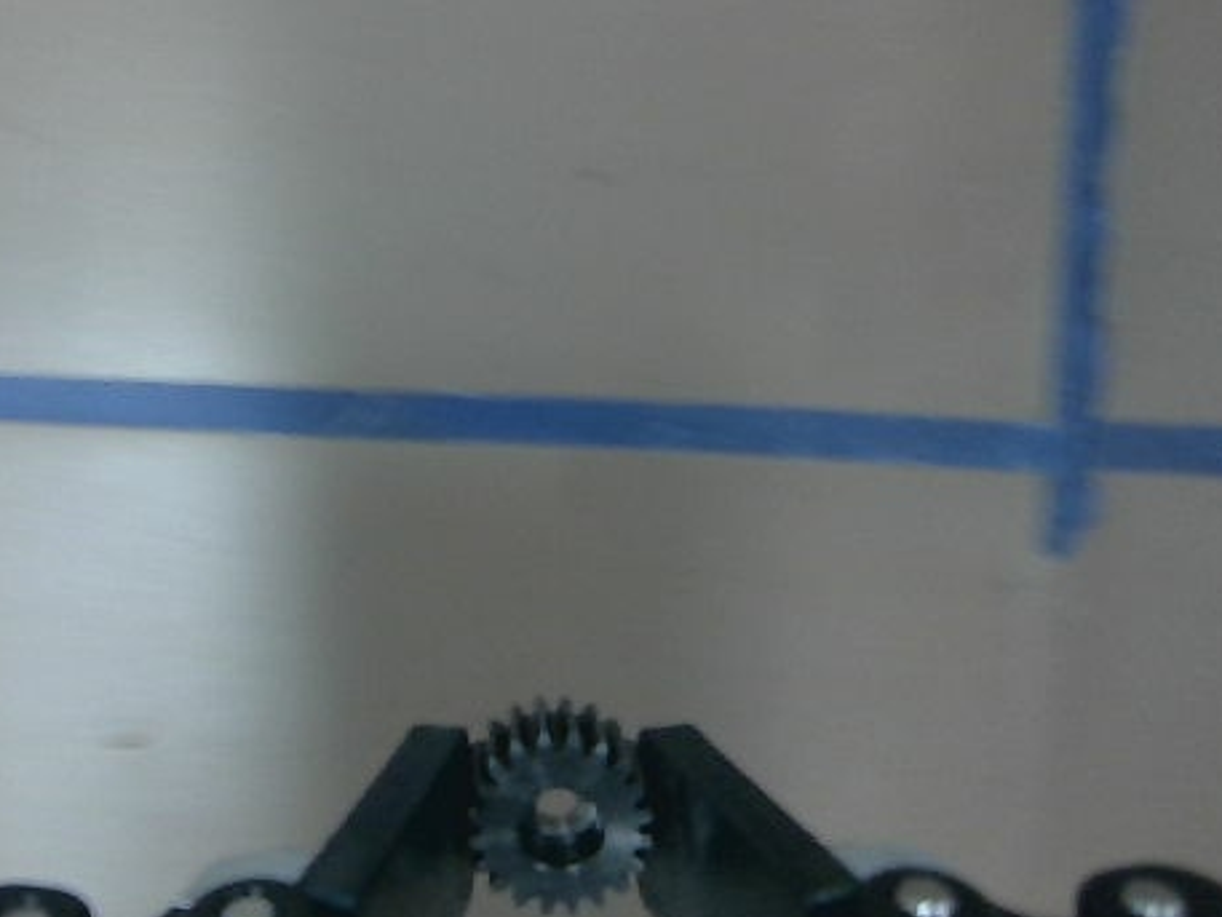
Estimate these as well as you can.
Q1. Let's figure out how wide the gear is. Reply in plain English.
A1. That'd be about 0.018 meters.

